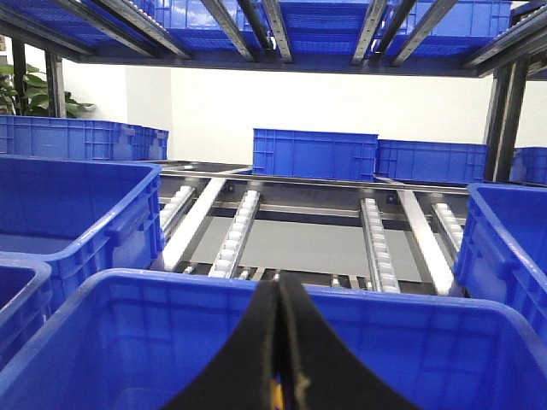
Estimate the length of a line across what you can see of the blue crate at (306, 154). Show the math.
True size ≈ 42.5 cm
Edges: (254, 152), (374, 157)
Apparent size = √((374 - 254)² + (157 - 152)²) = 120 px
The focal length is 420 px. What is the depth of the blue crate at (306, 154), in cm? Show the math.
Distance from the camera = focal length · true size / apparent size = 420 · 42.5 / 120 = 148.8 cm
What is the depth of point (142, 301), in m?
0.454
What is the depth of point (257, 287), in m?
0.105
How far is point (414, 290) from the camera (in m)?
0.781
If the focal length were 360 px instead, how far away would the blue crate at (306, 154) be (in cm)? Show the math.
Distance from the camera = focal length · true size / apparent size = 360 · 42.5 / 120 = 127.5 cm
